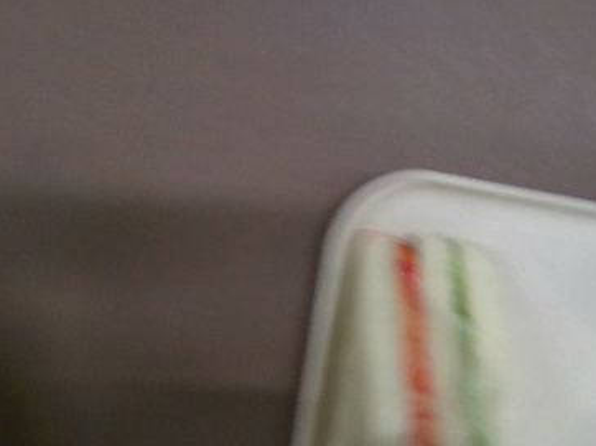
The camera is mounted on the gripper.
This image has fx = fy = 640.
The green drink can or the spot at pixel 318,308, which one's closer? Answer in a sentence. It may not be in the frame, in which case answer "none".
none
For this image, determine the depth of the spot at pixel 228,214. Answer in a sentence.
In this image, the depth of the spot at pixel 228,214 is roughly 25.0 centimetres.
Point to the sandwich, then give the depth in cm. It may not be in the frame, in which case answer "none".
423,389, 21.1 centimetres
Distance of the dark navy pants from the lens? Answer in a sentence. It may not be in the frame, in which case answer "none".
none
